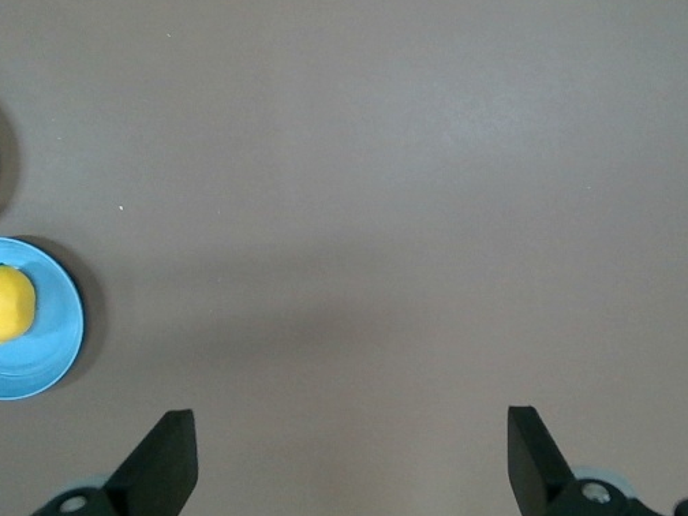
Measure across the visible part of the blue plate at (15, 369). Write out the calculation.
Actual span ~ 19.5 cm
Opposite edges: (15, 239), (15, 399)
Span in pixels = 399 - 239 = 160 px
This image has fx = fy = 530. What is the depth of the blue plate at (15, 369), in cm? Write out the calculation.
Depth = focal length * actual span / span in pixels = 530 * 19.5 / 160 = 64.6 cm
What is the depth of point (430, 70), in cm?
61.0
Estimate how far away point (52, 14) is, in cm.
60.6
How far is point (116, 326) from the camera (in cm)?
64.7
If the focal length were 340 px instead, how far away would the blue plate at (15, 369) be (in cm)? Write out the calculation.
Depth = focal length * actual span / span in pixels = 340 * 19.5 / 160 = 41.4 cm
